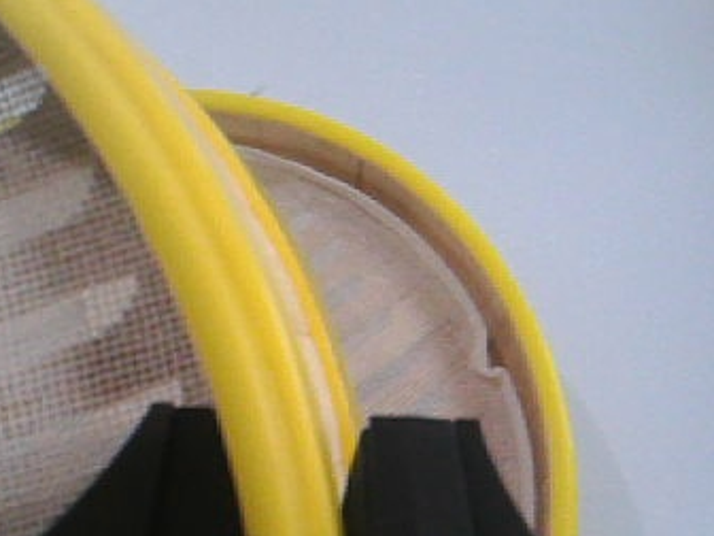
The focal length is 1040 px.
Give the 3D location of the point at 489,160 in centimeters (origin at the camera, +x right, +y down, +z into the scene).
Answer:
(4.6, -3.8, 36.6)

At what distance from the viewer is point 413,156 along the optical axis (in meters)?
0.365

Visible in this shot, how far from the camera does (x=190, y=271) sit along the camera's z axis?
9.3cm

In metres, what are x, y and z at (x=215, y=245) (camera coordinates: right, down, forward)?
(-0.013, -0.002, 0.094)

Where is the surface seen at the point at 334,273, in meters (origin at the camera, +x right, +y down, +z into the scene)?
(-0.006, 0.002, 0.300)

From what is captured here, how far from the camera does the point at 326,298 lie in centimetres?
29.7

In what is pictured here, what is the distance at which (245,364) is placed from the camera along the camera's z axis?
92 mm

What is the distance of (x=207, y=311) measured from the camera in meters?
0.093

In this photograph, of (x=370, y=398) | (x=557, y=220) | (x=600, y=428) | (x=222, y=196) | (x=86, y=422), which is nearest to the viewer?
(x=222, y=196)

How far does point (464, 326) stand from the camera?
11.48 inches

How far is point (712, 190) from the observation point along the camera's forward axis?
14.29 inches

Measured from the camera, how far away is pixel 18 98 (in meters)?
0.149

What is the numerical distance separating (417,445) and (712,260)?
0.271 m

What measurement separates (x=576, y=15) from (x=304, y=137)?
0.470ft

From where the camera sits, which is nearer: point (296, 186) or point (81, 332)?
point (81, 332)

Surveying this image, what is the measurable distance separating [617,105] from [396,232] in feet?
0.395

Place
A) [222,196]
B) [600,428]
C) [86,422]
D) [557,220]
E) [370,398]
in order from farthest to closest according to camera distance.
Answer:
[557,220], [600,428], [370,398], [86,422], [222,196]

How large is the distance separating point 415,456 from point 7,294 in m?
0.071

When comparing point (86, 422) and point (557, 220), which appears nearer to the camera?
point (86, 422)

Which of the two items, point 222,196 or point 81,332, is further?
point 81,332

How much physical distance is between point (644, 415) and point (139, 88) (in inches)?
10.53

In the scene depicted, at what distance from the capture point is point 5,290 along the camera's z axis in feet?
0.486
